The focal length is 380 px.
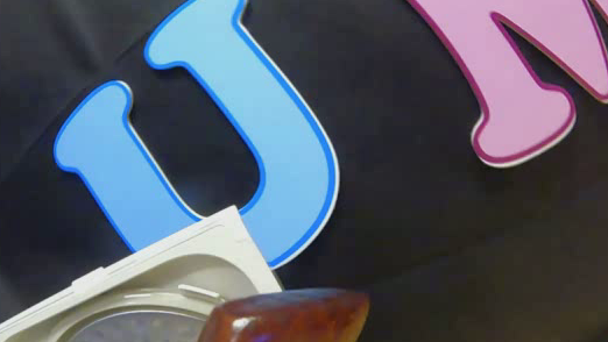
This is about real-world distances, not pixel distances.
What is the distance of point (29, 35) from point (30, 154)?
21.7 centimetres

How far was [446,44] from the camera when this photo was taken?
1.058ft

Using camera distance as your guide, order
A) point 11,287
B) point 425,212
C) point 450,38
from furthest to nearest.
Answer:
point 11,287 > point 425,212 > point 450,38

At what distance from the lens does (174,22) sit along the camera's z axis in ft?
1.201

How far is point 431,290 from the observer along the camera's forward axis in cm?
37.8

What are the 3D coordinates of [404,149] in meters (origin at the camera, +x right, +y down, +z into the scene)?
(0.098, -0.026, 0.352)

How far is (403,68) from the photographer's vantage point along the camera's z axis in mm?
337

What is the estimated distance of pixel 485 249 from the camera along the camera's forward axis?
1.180 ft

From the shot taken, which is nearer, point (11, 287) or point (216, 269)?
point (216, 269)

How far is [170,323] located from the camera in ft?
0.593

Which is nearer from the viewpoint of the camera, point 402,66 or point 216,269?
point 216,269

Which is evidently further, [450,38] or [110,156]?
[110,156]

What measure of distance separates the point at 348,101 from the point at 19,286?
0.620 meters

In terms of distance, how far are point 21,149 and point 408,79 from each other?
524mm

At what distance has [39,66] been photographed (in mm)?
418

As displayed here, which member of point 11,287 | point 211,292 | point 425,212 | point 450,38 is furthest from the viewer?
point 11,287

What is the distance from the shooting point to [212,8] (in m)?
0.357

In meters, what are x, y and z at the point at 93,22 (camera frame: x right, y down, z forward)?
(-0.247, -0.232, 0.390)

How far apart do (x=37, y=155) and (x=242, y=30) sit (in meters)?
0.347

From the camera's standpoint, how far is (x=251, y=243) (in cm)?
18.6

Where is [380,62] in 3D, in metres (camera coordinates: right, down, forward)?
(0.077, -0.119, 0.340)

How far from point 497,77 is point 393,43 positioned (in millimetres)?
107

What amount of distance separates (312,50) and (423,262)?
0.264 m
